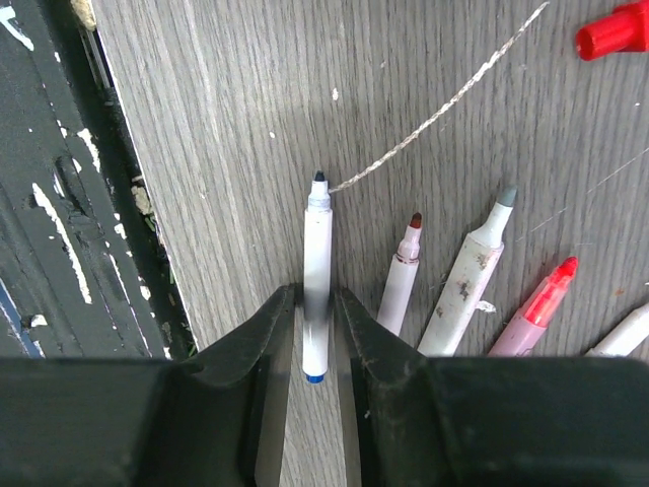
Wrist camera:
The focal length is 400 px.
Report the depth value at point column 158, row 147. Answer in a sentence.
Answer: Its depth is about 13 centimeters.
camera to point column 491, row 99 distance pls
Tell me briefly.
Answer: Close to 12 centimeters.
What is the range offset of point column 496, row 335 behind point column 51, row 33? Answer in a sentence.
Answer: The gap is 4 centimeters.
